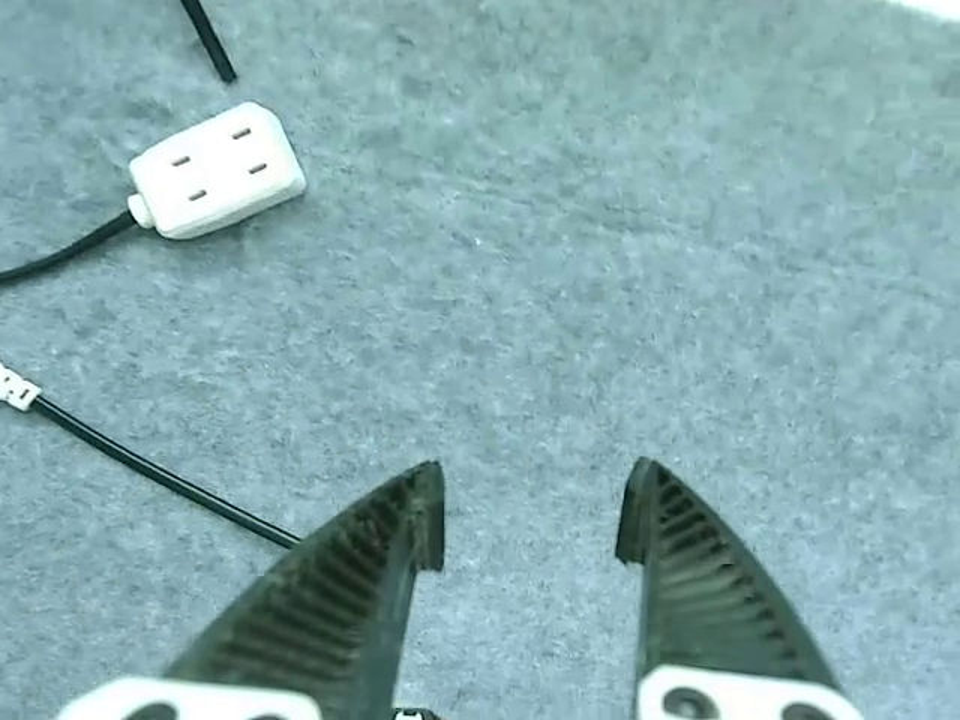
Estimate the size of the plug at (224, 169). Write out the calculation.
True size ≈ 5.9 cm
Opposite edges: (130, 212), (289, 141)
Size in the image = √((289 - 130)² + (212 - 141)²) = 174 px
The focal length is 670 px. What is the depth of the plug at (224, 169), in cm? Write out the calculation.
Depth = focal length · true size / size in the image = 670 · 5.9 / 174 = 22.7 cm
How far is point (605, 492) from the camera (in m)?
0.27
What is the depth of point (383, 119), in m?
0.24
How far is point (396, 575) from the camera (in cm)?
9.7
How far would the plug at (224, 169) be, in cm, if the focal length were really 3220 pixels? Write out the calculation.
Depth = focal length · true size / size in the image = 3220 · 5.9 / 174 = 109.2 cm
